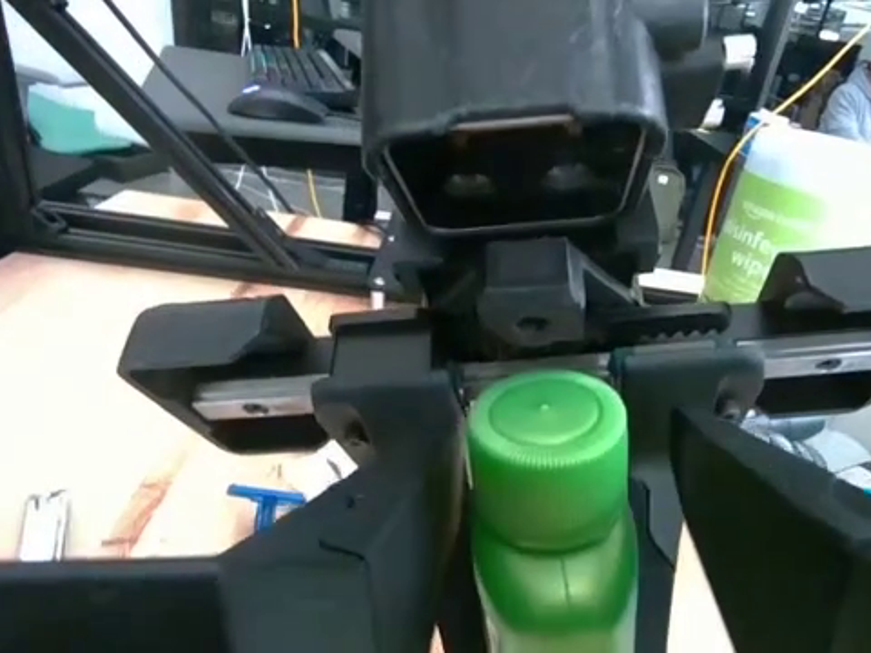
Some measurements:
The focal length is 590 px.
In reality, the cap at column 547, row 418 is 0.9 inches wide.
